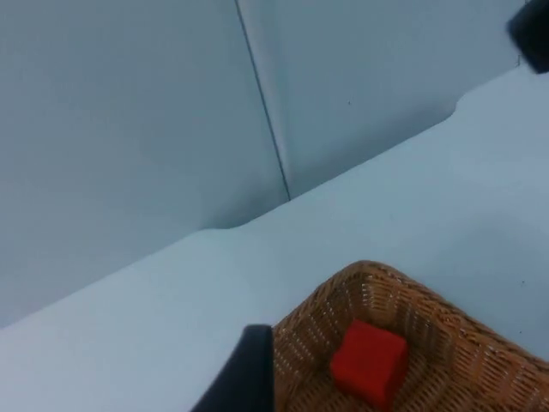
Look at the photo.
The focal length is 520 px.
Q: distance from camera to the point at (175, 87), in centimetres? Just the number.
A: 55.4
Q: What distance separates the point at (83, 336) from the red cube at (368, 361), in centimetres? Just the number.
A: 33.9
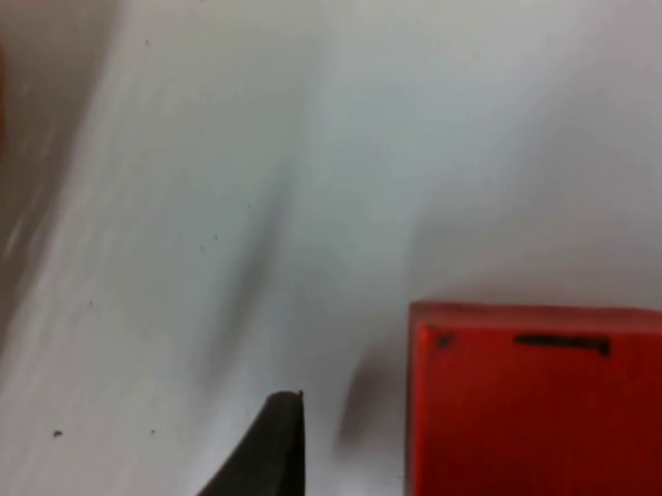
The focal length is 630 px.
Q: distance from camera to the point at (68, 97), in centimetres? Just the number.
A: 14.9
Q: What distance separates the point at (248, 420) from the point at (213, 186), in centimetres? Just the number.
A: 5.4
